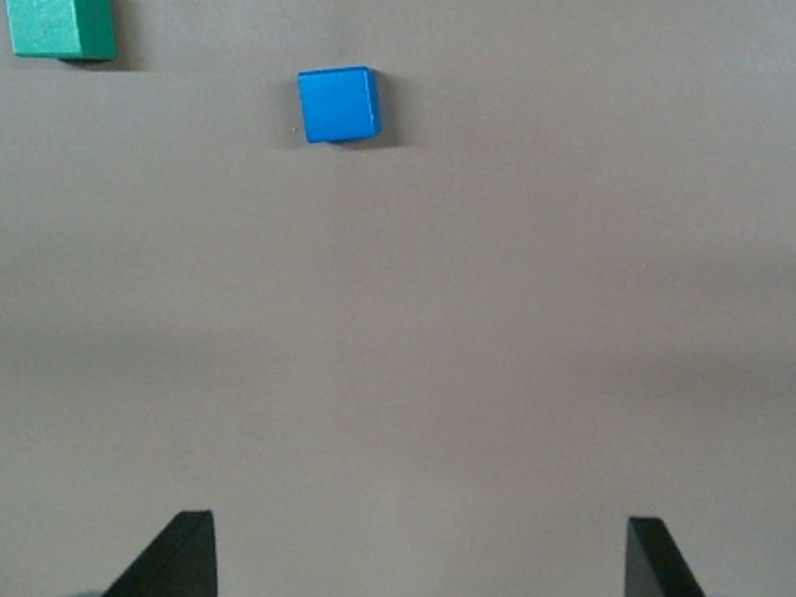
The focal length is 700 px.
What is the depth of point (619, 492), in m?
0.630
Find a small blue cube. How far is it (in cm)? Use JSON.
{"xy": [339, 98], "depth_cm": 49.5}
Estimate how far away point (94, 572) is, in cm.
65.3
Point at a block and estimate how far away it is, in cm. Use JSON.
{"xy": [58, 20], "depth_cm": 48.0}
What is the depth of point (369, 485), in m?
0.629
